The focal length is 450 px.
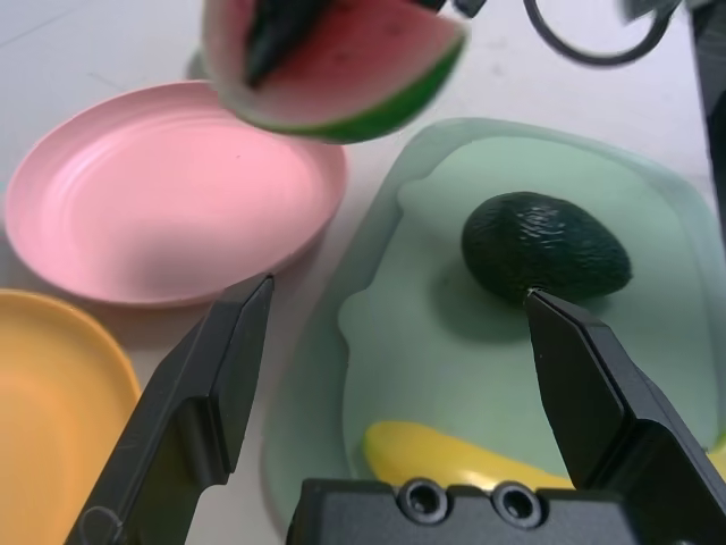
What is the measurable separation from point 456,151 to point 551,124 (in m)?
0.092

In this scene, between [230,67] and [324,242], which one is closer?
[230,67]

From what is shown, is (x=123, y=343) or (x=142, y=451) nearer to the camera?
(x=142, y=451)

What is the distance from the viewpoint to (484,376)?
22.5cm

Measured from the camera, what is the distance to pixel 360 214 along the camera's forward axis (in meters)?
0.297

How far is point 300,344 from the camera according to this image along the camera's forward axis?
23.8 centimetres

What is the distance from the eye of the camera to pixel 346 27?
0.487ft

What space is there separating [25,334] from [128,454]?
0.684 feet

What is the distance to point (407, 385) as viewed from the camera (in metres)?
0.222

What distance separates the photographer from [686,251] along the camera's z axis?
0.276 meters

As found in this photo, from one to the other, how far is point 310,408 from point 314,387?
1.1cm

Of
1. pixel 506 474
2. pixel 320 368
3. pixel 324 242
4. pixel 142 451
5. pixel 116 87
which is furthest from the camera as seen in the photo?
pixel 116 87

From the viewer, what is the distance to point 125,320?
24.2 centimetres

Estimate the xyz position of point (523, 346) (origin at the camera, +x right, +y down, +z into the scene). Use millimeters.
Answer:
(84, 38, 235)

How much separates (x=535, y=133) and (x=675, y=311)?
0.173 metres

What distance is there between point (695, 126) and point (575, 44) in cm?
15.0

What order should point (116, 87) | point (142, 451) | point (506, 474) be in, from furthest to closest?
point (116, 87), point (506, 474), point (142, 451)

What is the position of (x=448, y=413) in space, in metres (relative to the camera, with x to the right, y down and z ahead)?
(0.041, 0.066, 0.213)

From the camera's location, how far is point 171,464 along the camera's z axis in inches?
2.90

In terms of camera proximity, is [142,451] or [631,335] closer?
[142,451]

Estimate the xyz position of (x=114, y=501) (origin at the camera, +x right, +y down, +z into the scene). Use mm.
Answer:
(-34, 31, 61)

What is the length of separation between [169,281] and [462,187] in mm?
198

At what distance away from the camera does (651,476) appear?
0.256ft
